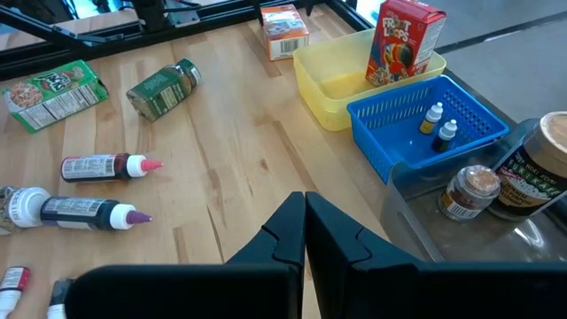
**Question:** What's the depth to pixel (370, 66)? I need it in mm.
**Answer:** 450

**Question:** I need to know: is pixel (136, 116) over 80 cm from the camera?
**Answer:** no

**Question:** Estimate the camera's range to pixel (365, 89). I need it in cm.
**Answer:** 46.2

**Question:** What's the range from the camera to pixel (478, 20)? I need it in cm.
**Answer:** 215.7

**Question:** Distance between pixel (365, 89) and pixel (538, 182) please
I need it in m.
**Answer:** 0.261

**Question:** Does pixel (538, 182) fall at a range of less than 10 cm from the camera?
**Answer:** no

